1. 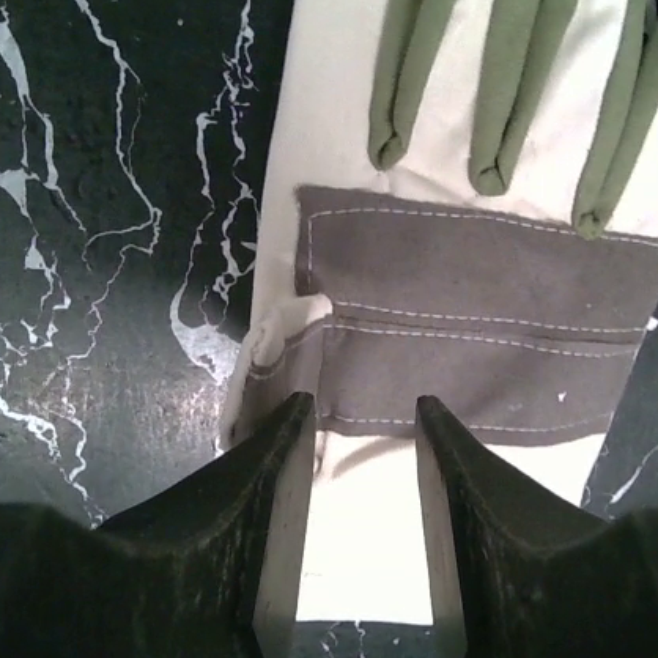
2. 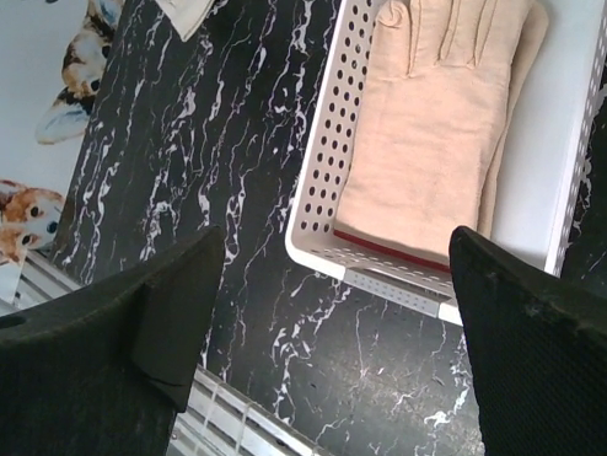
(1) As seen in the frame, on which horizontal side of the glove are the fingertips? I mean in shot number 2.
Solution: left
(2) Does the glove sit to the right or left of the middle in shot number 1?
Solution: right
